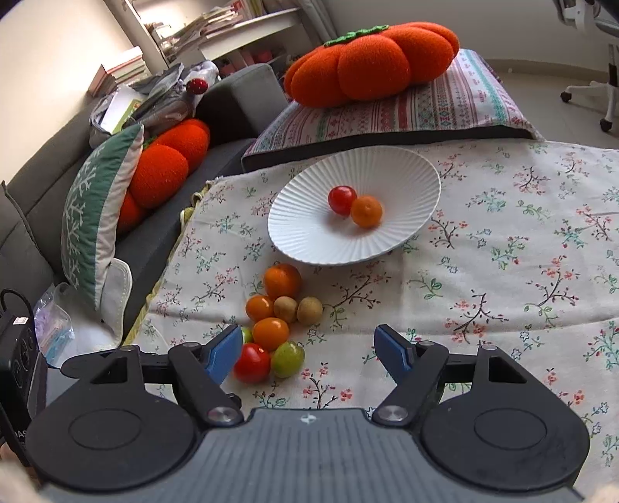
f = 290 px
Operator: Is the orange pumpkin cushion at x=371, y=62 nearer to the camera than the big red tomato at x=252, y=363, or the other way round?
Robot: The big red tomato.
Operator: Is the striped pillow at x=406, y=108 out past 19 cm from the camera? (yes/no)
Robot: Yes.
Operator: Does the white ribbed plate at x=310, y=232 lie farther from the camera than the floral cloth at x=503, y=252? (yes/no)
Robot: Yes.
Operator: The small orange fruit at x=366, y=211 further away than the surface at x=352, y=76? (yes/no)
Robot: No.
